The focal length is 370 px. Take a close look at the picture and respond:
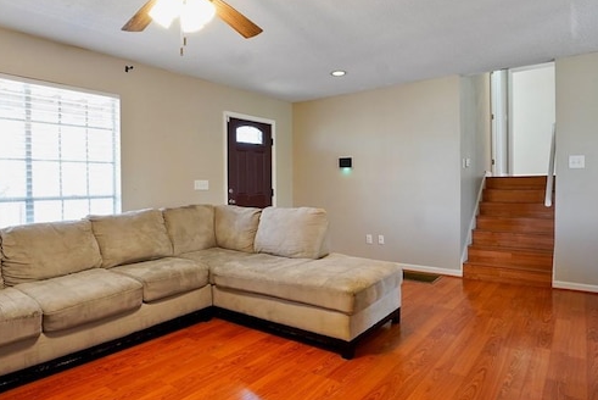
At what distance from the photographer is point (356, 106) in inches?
202

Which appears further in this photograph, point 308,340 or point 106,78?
point 106,78

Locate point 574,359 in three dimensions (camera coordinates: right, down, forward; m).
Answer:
(1.73, 1.00, 2.39)

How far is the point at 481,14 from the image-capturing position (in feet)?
8.80

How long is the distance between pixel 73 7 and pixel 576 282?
5.05 m

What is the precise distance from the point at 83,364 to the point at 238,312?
1.09 metres

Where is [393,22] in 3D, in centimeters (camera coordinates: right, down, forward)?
(73, -136, 281)

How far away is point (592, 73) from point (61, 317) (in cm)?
488

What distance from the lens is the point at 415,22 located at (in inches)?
111

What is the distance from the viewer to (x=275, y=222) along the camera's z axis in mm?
3440

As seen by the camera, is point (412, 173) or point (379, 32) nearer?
point (379, 32)

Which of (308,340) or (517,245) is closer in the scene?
(308,340)

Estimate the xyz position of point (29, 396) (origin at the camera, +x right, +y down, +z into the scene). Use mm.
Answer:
(-1461, 1064, 2051)

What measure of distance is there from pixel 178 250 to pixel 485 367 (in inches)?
104

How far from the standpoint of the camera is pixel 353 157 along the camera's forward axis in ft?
17.1

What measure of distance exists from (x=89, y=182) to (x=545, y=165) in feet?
21.8

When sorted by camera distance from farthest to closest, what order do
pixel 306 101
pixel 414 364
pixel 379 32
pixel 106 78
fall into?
pixel 306 101 > pixel 106 78 > pixel 379 32 > pixel 414 364

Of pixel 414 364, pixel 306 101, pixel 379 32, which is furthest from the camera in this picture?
pixel 306 101

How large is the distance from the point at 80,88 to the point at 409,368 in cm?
354

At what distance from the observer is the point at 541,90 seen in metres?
6.20

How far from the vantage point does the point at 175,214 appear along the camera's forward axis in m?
3.66

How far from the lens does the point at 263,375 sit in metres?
2.27

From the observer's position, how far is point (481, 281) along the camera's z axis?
4277 millimetres
